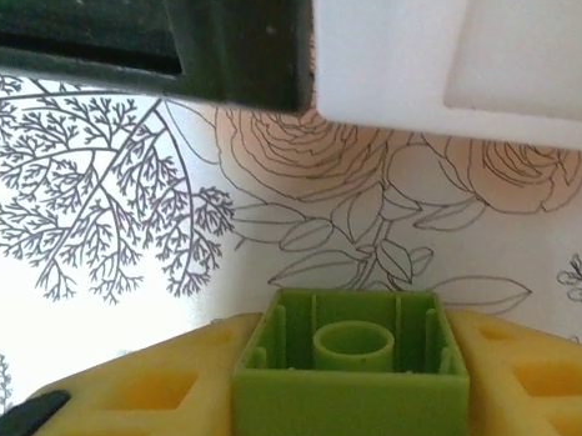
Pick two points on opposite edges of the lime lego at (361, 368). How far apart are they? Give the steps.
Real size ≈ 3.2 cm
Opposite edges: (236, 368), (465, 368)
Size in the image = 465 - 236 = 229 px
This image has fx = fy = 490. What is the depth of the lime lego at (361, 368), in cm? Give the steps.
Depth = focal length * real size / size in the image = 490 * 3.2 / 229 = 6.8 cm
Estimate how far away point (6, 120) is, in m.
0.10
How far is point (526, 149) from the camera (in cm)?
9.2
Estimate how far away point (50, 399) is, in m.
0.06
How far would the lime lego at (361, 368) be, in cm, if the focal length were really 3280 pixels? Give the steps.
Depth = focal length * real size / size in the image = 3280 * 3.2 / 229 = 45.8 cm
